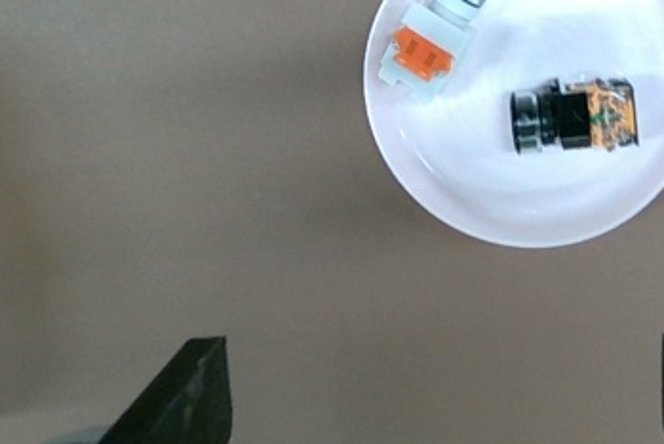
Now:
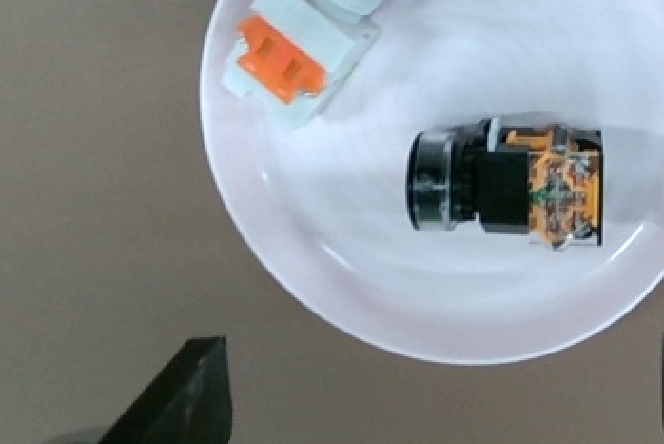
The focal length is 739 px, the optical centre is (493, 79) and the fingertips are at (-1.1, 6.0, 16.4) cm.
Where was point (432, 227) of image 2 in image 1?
[529, 151]
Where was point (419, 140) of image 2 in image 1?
[514, 95]
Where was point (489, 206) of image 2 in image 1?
[566, 127]
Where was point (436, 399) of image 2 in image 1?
[528, 279]
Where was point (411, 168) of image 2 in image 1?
[513, 113]
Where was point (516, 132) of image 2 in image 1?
[573, 84]
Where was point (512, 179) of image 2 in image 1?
[578, 109]
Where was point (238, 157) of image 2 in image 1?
[388, 125]
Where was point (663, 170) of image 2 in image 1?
out of view
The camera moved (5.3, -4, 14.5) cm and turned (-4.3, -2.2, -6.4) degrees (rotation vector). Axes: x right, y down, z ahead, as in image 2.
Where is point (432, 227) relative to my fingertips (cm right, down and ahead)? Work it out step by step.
In image 1: (529, 151)
Lens distortion: small
Corrected for the turn = (529, 151) rotated by (4.3, 2.2, 6.4) degrees = (552, 101)
Shift in y = 101 − 227 = -126 px
Pixels from centre = 101 − 79 = 22 px
Depth = (focal length × move down − pixels from centre × move ahead) ÷ shift = (739 × (-4) − 22 × 14.5) ÷ (-126) = (-2956 − 319) ÷ (-126) = -3275 ÷ (-126) = 26.0 cm
Right of the camera = (x − centre x) × depth ÷ focal length = (432 − 493) × 26.0 ÷ 739 = -2.1 cm
Down from the camera = (y − centre y) × depth ÷ focal length = (227 − 79) × 26.0 ÷ 739 = 5.2 cm
Offset = (right, down, depth) − fingertips = (-2.1, 5.2, 26.0) − (-1.1, 6.0, 16.4) = (-1.0, -0.8, 9.6) cm
Is that point where the fingertips would close? no
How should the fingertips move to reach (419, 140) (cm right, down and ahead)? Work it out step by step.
In image 1: (514, 95)
Lens distortion: small
Corrected for the turn = (514, 95) rotated by (4.3, 2.2, 6.4) degrees = (544, 43)
Shift in x = 544 − 419 = 125 px
Pixels from centre = 544 − 493 = 51 px
Depth = (focal length × move right − pixels from centre × move ahead) ÷ shift = (739 × 5.3 − 51 × 14.5) ÷ 125 = (3916.7 − 739.5) ÷ 125 = 3177.2 ÷ 125 = 25.4 cm
Right of the camera = (x − centre x) × depth ÷ focal length = (419 − 493) × 25.4 ÷ 739 = -2.5 cm
Down from the camera = (y − centre y) × depth ÷ focal length = (140 − 79) × 25.4 ÷ 739 = 2.1 cm
Offset = (right, down, depth) − fingertips = (-2.5, 2.1, 25.4) − (-1.1, 6.0, 16.4) = (-1.4, -3.9, 9.0) cm
Is that point where the fingertips would close? no
